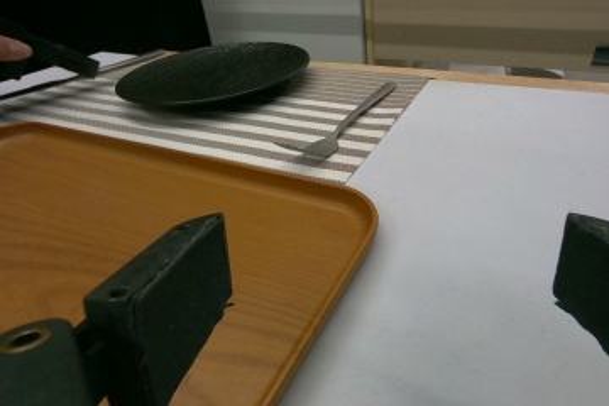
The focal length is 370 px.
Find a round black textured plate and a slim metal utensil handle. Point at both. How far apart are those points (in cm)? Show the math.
Round black textured plate: pixel (215, 73), depth ≈ 43.4 cm
Slim metal utensil handle: pixel (389, 85), depth ≈ 38.8 cm
Difference across the image ≈ 20.5 cm
Depth difference = 43.4 - 38.8 = 4.6 cm
Straight-line distance = sqrt(difference across the image^2 + depth difference^2) = sqrt(20.5^2 + 4.6^2) = 21.0 cm
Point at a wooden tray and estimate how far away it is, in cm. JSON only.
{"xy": [98, 190], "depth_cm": 25.7}
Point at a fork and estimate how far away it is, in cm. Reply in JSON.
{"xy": [320, 149], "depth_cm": 28.8}
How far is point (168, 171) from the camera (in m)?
0.274
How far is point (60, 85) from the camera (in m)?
0.467
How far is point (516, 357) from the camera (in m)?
0.145
